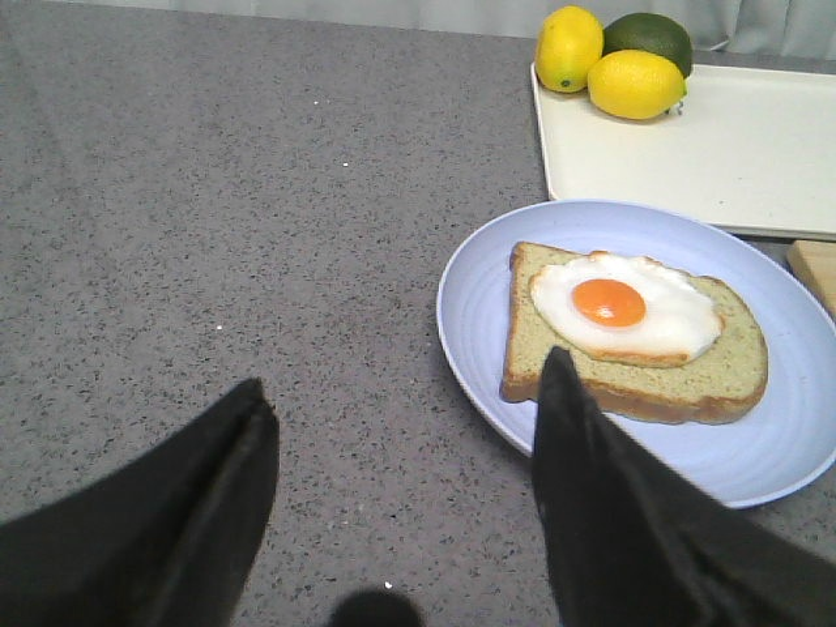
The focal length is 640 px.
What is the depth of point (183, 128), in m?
0.542
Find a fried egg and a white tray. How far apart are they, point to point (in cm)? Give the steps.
Fried egg: at (631, 310), depth ≈ 35.6 cm
White tray: at (745, 163), depth ≈ 54.1 cm
Difference in the image plane ≈ 19.4 cm
Depth difference = 54.1 - 35.6 = 18.5 cm
Straight-line distance = √(difference in the image plane² + depth difference²) = √(19.4² + 18.5²) = 26.8 cm
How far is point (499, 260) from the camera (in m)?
0.414
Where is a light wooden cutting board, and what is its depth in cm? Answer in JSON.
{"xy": [811, 260], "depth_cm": 42.8}
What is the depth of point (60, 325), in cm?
37.7
